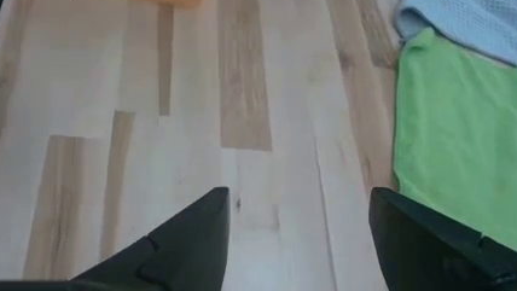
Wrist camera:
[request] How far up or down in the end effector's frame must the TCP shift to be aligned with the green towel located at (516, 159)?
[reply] down 4.9 inches
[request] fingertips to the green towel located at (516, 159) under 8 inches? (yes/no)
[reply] no
